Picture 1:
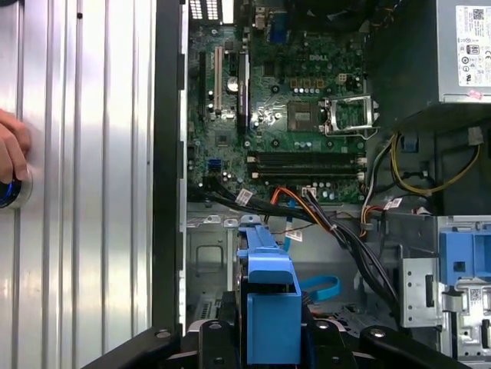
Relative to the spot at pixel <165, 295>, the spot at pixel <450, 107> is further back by 4.6 centimeters.
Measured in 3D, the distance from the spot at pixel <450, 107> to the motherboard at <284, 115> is 19.3 centimeters.
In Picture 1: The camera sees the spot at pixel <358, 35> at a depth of 41.7 centimeters.
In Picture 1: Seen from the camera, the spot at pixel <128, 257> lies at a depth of 41.9 centimeters.
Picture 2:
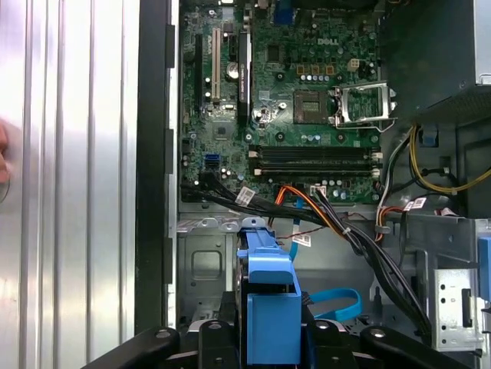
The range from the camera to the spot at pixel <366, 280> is 38.7 centimeters.
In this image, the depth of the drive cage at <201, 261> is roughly 37.6 centimeters.
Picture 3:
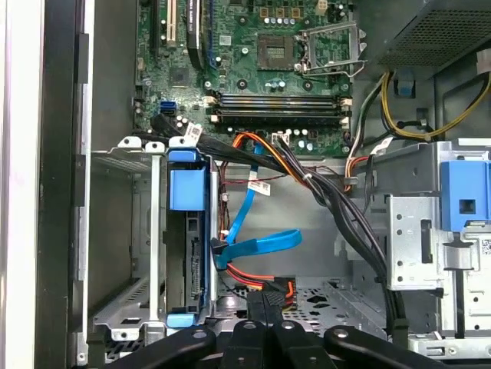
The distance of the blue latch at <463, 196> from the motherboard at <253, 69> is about 24.5 centimeters.
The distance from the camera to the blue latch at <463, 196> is 19.1 centimeters.
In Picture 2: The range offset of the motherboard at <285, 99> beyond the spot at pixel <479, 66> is 13.6 centimeters.
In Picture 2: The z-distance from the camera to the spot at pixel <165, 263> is 21.0 centimeters.
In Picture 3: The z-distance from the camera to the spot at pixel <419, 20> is 24.4 centimeters.
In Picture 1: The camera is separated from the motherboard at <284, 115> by 41.8 centimeters.
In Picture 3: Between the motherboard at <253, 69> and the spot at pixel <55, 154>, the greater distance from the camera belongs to the motherboard at <253, 69>.
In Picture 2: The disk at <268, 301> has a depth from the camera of 11.9 centimeters.
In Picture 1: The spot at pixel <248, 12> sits 38.4 centimeters from the camera.
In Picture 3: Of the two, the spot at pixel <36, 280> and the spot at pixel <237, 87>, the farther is the spot at pixel <237, 87>.
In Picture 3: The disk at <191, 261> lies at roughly 20.2 centimeters from the camera.
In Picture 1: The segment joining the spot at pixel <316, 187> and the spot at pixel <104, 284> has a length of 31.9 centimeters.
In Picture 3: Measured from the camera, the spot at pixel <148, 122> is 33.9 centimeters away.
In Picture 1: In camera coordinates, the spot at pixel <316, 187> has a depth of 41.1 centimeters.
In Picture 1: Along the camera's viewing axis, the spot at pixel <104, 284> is 41.7 centimeters out.
